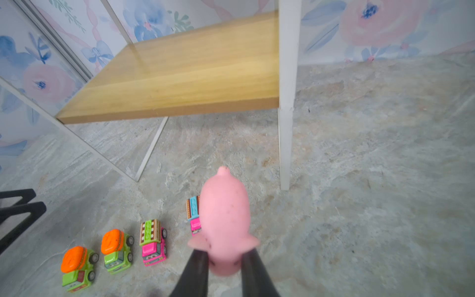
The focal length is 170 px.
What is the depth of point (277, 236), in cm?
22.5
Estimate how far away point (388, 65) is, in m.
0.36
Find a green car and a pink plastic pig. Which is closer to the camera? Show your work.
Green car: at (117, 241), depth: about 23.8 cm
Pink plastic pig: at (225, 238), depth: about 7.5 cm
Comparison: 7.5 < 23.8
Closer: pink plastic pig
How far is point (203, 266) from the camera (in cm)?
7.0
